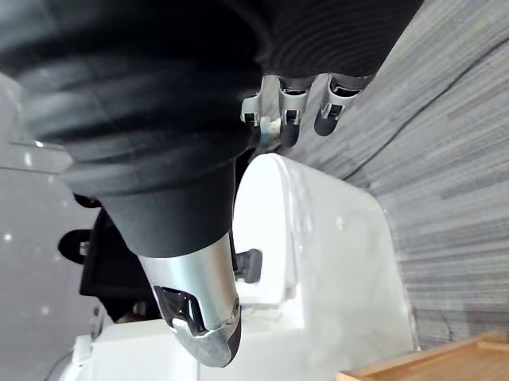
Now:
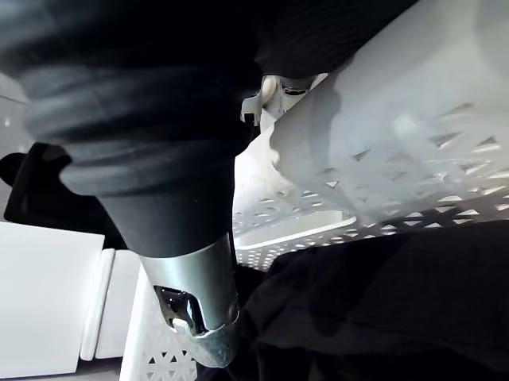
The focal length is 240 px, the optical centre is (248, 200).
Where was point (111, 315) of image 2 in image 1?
out of view
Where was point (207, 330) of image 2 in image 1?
on the gripper
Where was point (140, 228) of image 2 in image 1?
on the gripper
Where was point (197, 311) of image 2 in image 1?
on the gripper
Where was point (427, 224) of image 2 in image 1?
out of view
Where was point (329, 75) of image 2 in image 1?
on the gripper
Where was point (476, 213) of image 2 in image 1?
out of view
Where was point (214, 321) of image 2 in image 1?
on the gripper
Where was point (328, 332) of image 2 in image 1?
out of view
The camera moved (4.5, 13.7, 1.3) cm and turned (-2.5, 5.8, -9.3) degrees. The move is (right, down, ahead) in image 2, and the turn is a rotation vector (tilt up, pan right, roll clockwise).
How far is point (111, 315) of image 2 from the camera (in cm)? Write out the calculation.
In image 1: out of view, so can't triangulate
Depth by eye ≈ 34.5 cm
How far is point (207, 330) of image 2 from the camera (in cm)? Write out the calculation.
In image 1: it moves with the camera, so can't triangulate
Depth by eye ≈ 7.6 cm
